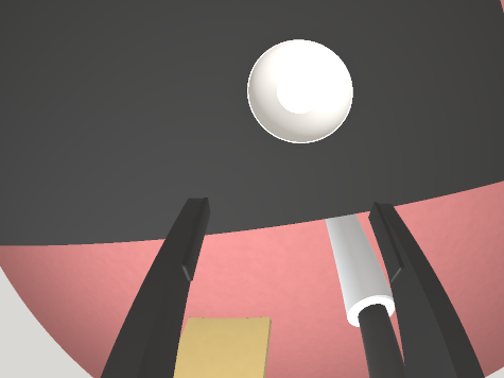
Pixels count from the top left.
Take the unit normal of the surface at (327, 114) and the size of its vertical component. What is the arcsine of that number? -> 43°.
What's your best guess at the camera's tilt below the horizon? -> 66°.
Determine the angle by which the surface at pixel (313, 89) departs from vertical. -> 90°.
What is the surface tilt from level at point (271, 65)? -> 51°.
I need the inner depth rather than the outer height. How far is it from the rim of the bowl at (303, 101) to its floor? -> 38 mm.
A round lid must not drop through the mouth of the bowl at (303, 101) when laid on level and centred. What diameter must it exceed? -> 103 mm.
